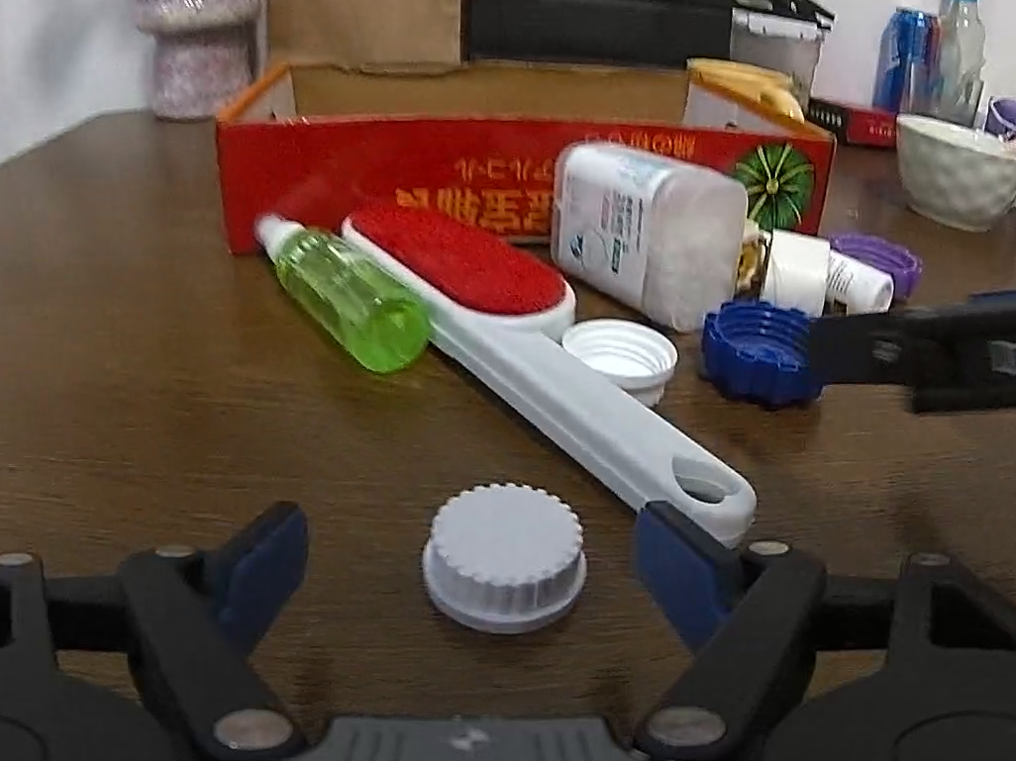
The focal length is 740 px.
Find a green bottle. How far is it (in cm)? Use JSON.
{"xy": [374, 318], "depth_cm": 26.1}
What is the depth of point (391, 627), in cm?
16.9
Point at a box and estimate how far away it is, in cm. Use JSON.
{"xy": [314, 143], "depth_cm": 34.3}
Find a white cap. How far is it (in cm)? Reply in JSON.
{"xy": [501, 563], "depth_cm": 17.0}
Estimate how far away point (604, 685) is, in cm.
15.4
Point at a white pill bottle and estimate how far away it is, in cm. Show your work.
Location: (650, 228)
Endpoints: (624, 302), (664, 156)
Size in pixels = sqrt((664 - 624)^2 + (302 - 156)^2) = 151 px
Physical size: about 6.6 cm
Depth = focal length * physical size / size in pixels = 740 * 6.6 / 151 = 32.3 cm
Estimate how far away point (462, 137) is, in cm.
34.9
